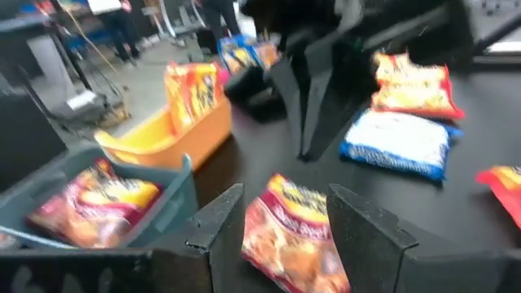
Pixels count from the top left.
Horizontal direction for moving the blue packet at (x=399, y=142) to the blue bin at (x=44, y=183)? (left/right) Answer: left
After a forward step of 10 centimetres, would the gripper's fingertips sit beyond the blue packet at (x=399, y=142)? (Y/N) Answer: N
